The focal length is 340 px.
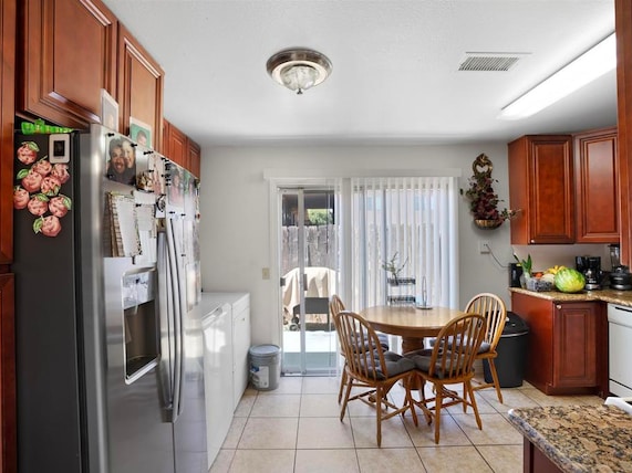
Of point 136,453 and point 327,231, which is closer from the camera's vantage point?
point 136,453

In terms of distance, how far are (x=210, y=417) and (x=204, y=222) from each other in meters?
1.99

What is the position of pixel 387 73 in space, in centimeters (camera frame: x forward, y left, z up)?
(202, -43, 97)

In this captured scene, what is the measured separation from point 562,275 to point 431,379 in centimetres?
177

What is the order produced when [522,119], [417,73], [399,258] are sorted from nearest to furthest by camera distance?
[417,73] < [522,119] < [399,258]

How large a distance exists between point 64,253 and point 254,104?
1.78m

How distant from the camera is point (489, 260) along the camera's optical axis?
11.7 ft

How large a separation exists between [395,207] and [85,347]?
2.97m

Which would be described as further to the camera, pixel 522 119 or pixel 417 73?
pixel 522 119

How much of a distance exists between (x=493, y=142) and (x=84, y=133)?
3627 mm

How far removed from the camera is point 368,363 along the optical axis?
8.10ft

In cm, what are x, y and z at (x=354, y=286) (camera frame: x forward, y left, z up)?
(350, -40, -52)

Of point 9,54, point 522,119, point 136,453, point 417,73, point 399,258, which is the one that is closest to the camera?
point 9,54

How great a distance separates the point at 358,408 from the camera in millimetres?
2831

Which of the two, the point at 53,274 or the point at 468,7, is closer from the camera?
the point at 53,274

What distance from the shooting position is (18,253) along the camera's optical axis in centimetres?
103

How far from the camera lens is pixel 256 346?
11.3 feet

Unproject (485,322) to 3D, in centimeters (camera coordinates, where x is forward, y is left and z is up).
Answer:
(241, -120, -61)

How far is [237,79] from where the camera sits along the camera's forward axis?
2067 millimetres

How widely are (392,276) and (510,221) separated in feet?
4.52

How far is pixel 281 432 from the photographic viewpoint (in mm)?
2496

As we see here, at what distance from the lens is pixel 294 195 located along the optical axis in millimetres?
3623

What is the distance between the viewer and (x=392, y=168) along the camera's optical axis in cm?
357
